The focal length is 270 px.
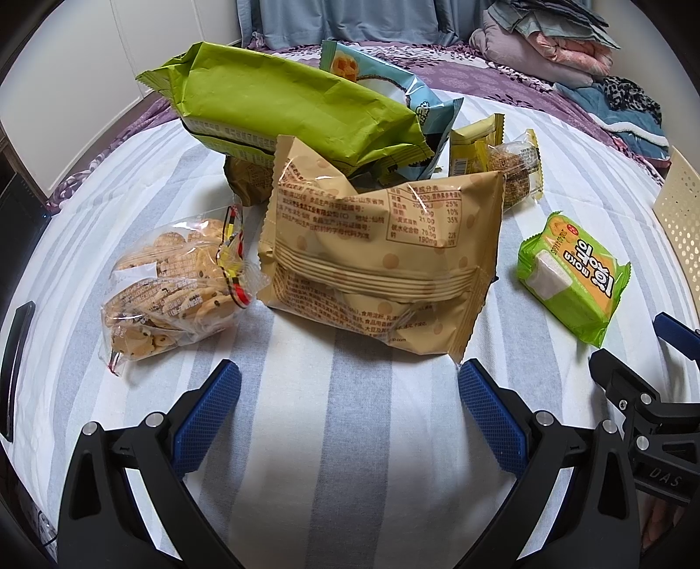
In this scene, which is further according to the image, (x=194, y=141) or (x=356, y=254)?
(x=194, y=141)

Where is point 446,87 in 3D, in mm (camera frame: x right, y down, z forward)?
(256, -511, 514)

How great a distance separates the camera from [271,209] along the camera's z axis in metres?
0.115

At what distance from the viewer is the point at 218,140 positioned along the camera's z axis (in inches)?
4.45

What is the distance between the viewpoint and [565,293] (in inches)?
4.16

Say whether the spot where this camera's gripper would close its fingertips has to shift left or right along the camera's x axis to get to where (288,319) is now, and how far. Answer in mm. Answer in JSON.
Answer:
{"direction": "left", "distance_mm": 28}

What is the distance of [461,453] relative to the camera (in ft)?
0.289

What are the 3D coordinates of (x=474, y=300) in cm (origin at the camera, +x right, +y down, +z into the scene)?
(5.0, 0.5, 9.8)

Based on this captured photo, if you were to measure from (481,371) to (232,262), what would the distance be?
0.382 feet

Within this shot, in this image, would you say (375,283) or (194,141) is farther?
(194,141)

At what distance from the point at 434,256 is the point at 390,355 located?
0.052 m

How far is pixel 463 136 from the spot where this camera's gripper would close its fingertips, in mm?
149

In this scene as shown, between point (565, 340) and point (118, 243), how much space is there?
32.9 cm

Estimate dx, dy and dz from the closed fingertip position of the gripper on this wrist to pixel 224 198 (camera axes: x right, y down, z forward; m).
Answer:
(-0.095, -0.104, 0.055)

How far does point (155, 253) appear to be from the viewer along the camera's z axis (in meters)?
0.110

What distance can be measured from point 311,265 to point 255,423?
0.070 meters

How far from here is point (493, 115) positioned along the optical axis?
0.148 metres

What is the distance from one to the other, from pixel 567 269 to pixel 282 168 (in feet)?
0.483

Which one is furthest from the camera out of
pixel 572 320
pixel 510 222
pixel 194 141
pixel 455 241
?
pixel 194 141

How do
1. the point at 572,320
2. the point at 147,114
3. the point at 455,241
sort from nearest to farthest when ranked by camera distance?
the point at 455,241
the point at 572,320
the point at 147,114

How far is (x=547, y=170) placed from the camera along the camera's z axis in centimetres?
19.3

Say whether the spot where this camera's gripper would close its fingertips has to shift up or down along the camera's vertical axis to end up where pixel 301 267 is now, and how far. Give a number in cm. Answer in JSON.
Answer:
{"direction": "up", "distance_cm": 4.2}

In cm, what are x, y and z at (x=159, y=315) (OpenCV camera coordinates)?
(-8.4, 1.3, 9.9)

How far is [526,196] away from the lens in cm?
15.5

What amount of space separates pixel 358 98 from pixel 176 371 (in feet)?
0.510

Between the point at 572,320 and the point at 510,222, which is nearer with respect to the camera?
the point at 572,320

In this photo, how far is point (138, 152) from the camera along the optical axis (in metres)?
0.313
